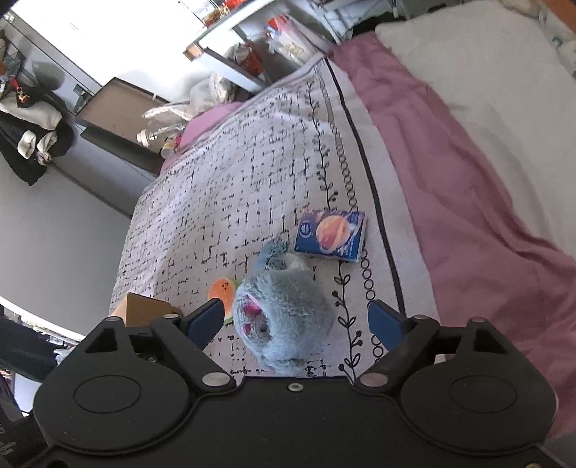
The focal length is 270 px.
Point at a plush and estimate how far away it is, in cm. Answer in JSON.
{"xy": [283, 314], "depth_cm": 21.0}
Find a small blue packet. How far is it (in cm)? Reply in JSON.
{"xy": [327, 233], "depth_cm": 27.9}
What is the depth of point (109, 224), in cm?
152.5
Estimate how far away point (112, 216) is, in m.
1.565
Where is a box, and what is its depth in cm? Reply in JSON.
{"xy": [136, 309], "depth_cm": 32.1}
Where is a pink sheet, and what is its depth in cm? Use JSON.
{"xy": [489, 269], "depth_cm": 16.8}
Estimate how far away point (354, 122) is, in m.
0.366
